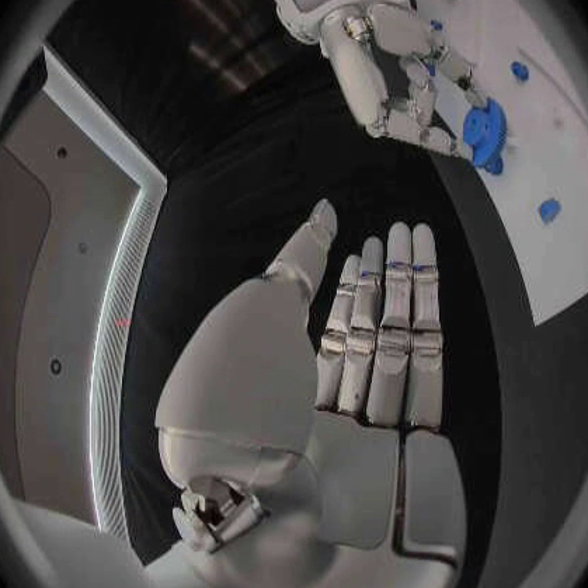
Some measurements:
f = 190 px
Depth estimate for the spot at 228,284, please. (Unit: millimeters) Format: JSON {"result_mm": 832}
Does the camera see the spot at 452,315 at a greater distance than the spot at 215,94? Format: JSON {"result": false}
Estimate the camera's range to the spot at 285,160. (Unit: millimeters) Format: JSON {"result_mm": 933}
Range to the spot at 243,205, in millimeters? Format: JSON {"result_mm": 951}
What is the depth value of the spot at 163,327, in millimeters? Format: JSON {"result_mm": 946}
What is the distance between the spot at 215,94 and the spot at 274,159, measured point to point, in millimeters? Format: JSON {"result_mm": 736}
